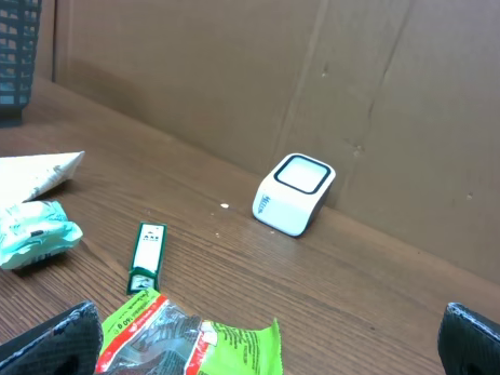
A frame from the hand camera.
In the photo, the teal packet at [35, 233] is found to the left of the gripper.
In the photo, the small green-bordered cardboard box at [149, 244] is found to the left of the gripper.
The distance between the lens and the small green-bordered cardboard box is 37.3 cm.
The gripper's remaining advance to be level with the teal packet at [35, 233] is 19.4 cm.
